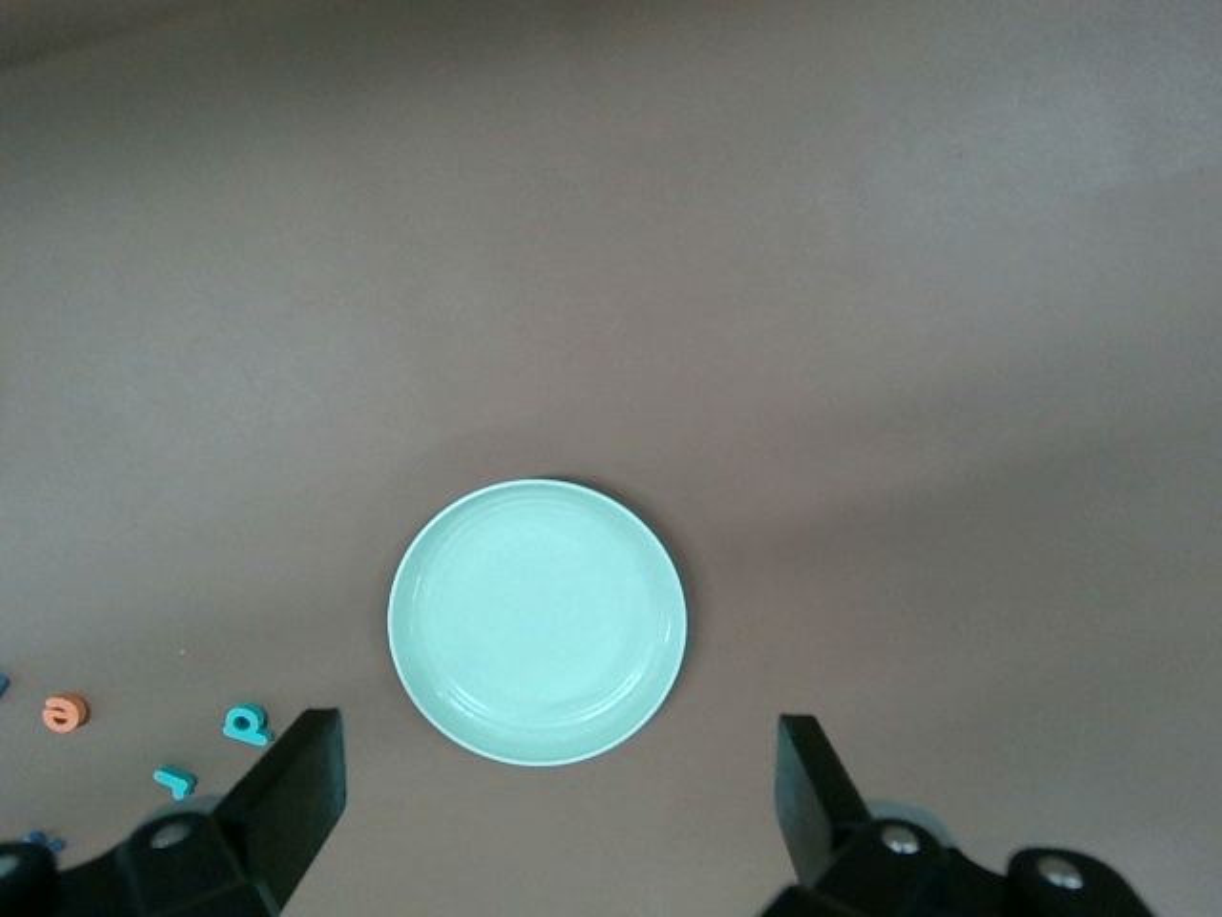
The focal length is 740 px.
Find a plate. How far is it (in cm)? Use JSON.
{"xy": [541, 612], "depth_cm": 51.2}
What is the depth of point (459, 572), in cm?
50.7
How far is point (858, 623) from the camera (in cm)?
51.5
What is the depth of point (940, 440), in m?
0.497
